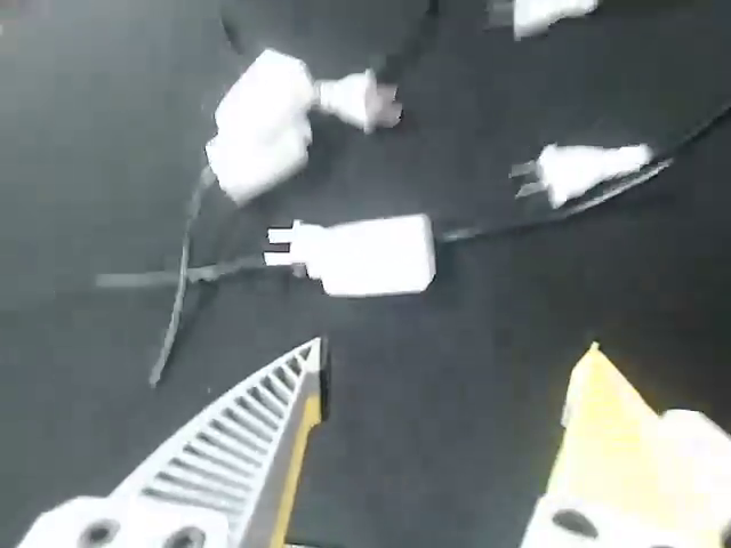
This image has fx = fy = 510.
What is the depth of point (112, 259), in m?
0.282
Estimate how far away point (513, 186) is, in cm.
23.2
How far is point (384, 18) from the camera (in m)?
0.282
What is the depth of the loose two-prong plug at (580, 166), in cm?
23.9
